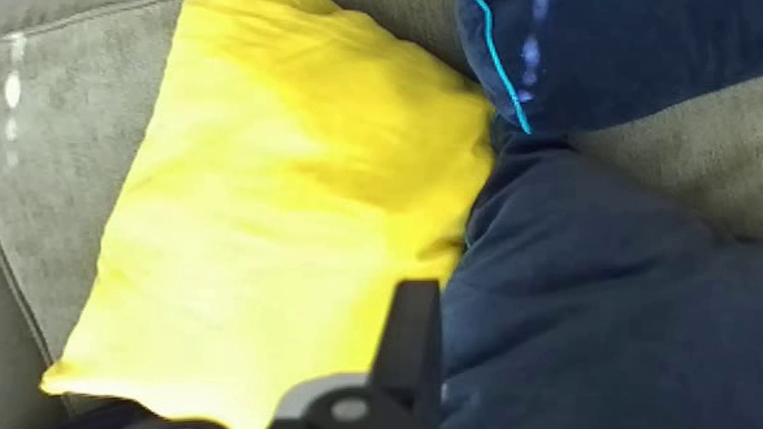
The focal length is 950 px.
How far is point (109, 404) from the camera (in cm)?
94.1
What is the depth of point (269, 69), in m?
0.741
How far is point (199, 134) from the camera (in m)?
0.762
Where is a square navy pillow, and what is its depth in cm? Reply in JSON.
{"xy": [675, 356], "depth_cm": 67.2}
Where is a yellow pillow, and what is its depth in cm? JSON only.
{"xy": [311, 168], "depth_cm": 73.6}
